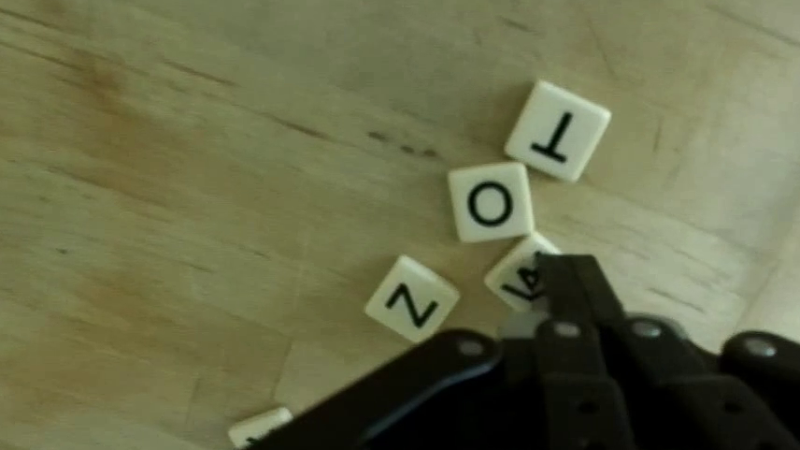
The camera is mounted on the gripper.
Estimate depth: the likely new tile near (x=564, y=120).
159 mm from the camera.
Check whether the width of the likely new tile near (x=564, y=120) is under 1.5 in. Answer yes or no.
yes
